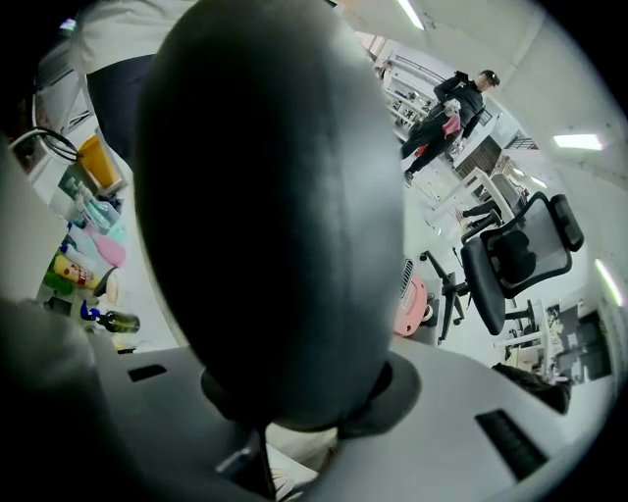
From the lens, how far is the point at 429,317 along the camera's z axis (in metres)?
0.34

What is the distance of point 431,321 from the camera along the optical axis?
33.1 cm

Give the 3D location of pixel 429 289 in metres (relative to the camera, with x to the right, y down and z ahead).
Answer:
(0.373, 0.115, 0.399)

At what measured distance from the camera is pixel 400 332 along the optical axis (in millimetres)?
248

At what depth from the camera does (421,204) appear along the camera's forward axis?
1499 mm

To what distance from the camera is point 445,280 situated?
0.82 meters

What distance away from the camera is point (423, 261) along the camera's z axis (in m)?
1.03

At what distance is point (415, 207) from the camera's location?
55.23 inches

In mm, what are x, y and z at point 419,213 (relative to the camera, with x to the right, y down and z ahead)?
(1145, -438, 1371)

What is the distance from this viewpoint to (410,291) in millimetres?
293

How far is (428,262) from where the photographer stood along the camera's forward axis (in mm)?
1047

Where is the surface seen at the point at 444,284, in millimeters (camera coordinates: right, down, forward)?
(912, 215, 818)
